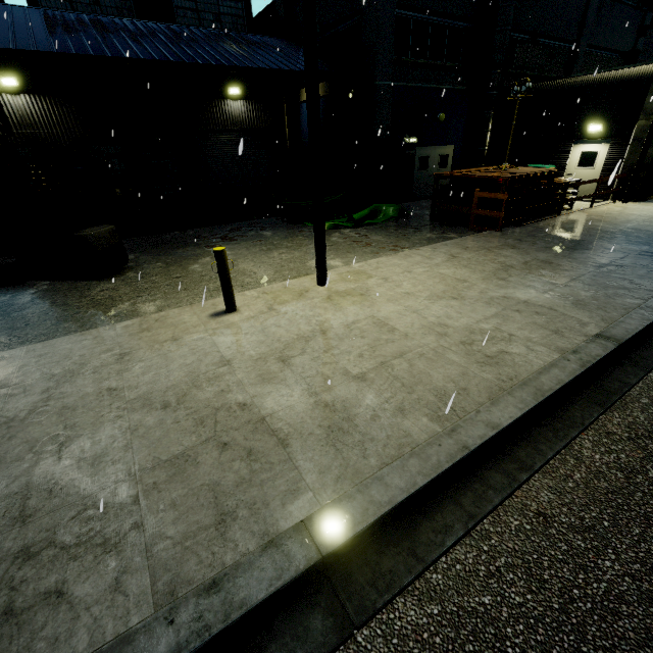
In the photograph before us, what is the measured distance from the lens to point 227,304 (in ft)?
19.8

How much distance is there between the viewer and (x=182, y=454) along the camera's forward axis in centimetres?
328

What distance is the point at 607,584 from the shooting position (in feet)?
7.92

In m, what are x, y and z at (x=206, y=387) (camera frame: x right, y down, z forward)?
(-1.54, 0.78, 4.20)

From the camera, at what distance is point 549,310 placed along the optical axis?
5.67 m

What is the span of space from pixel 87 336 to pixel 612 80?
20942 mm

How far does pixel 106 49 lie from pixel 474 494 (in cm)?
1601

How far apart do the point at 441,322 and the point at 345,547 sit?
385 cm

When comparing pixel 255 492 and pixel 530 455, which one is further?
pixel 530 455

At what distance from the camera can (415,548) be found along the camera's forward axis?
261 cm

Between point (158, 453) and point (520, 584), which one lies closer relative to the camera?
point (520, 584)

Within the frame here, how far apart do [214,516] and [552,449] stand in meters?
3.36

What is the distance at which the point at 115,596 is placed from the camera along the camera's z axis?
7.37 feet

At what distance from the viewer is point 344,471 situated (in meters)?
3.03

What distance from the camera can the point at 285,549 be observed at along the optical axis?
2.44 m

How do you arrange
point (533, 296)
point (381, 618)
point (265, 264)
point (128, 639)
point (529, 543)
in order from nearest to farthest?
point (128, 639) < point (381, 618) < point (529, 543) < point (533, 296) < point (265, 264)

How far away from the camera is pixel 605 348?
456cm

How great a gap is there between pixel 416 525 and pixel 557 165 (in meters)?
19.8

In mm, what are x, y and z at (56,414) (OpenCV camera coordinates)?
(-3195, 1045, 3865)

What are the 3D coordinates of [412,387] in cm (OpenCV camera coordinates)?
(107, 75, 404)

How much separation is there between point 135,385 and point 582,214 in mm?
15488

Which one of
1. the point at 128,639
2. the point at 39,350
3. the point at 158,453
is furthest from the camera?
the point at 39,350

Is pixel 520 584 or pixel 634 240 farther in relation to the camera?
pixel 634 240
